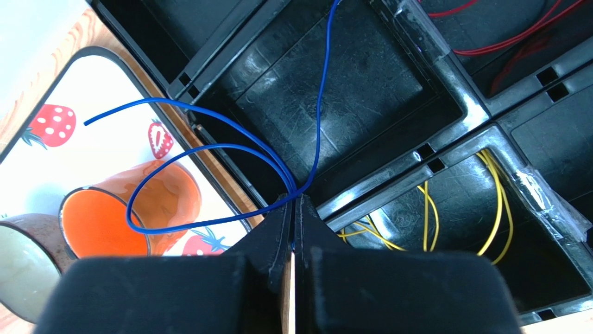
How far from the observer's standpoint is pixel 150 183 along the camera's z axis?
25.9 centimetres

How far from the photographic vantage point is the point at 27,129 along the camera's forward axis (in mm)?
335

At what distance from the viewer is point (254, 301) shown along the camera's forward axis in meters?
0.049

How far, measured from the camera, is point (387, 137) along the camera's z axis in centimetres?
21.7

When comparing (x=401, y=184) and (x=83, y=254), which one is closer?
(x=401, y=184)

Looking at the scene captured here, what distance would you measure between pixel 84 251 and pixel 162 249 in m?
0.072

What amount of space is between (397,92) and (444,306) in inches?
8.68

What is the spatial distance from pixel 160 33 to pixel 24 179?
0.906 ft

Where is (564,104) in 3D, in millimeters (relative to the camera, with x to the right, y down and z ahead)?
(191, -43, 208)

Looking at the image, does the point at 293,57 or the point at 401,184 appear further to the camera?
the point at 293,57

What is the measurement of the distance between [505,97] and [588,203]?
143 mm

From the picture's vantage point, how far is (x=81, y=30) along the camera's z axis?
28.7 centimetres

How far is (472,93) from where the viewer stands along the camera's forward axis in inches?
5.75

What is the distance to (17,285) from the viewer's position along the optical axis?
0.357 meters

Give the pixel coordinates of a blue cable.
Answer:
(209, 150)

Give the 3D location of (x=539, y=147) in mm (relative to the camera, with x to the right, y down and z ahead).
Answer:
(184, -14, 220)

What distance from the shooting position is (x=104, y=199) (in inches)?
10.34
